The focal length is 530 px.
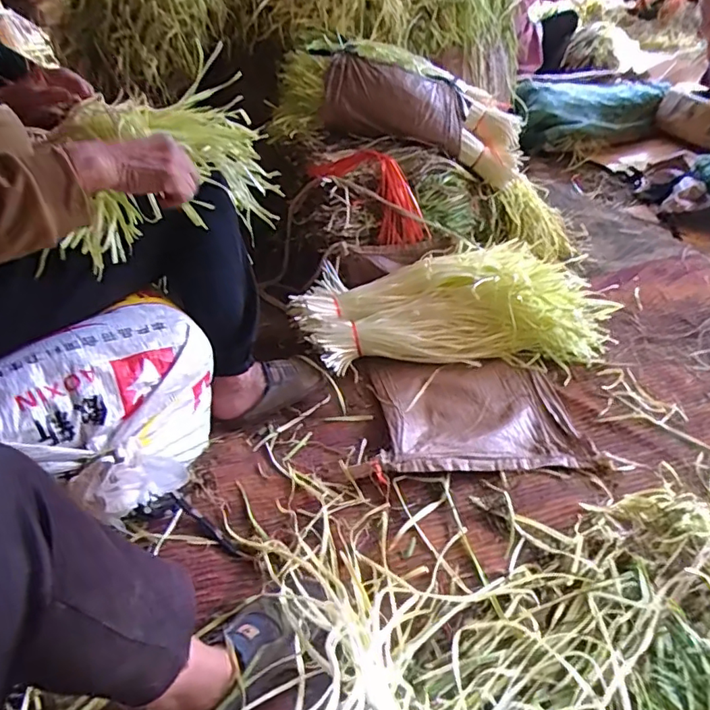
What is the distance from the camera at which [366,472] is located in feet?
2.829

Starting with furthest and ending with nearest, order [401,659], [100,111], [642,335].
[642,335] → [100,111] → [401,659]

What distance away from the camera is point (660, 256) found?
1370mm

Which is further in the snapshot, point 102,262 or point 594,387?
point 594,387

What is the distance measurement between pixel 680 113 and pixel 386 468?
2071 millimetres

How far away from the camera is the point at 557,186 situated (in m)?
1.796

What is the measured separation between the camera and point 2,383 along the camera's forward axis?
0.668 m

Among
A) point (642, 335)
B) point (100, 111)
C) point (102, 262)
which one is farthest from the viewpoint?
point (642, 335)

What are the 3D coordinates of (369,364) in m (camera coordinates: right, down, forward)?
(0.029, 0.018, 1.070)

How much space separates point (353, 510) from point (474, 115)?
1.001m

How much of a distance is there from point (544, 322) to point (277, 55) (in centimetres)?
111.2

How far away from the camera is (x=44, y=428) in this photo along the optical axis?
2.188 feet

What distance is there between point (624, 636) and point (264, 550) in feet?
1.489

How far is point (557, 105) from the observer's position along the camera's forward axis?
2.010 m

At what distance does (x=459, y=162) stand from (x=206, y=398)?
0.828 meters

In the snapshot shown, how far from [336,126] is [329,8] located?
367mm

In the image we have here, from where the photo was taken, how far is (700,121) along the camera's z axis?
2.002 m

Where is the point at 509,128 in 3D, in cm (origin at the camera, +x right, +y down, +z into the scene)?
(39.4, -57.8, 136.1)

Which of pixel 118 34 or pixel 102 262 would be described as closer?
pixel 102 262

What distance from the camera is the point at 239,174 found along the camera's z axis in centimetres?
94.9

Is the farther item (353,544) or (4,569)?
(353,544)

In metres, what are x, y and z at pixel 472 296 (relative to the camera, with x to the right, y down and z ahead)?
(0.233, -0.116, 1.060)

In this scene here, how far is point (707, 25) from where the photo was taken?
2066 mm
